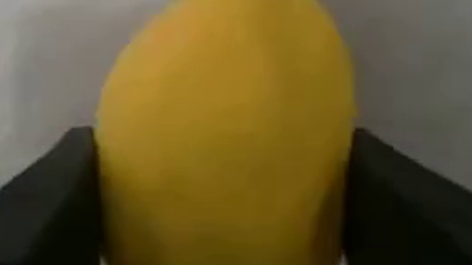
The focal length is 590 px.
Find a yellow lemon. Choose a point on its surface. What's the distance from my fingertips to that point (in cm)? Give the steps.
Where the fingertips would meet: pixel (219, 159), depth ≈ 11.0 cm
Yellow lemon: pixel (224, 159), depth ≈ 8.7 cm
Ahead = object depth − fingertip depth = 8.7 − 11.0 = -2.3 cm
Right of the fingertips ≈ -0.1 cm
Down from the fingertips ≈ -0.4 cm
Straight-line distance = √(ahead² + right² + down²) = √((-2.3)² + (-0.1)² + (-0.4)²) = 2.3 cm
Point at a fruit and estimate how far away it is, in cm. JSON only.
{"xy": [123, 180], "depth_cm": 9.0}
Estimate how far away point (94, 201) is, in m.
0.088
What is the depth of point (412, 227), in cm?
7.4
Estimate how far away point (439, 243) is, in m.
0.068
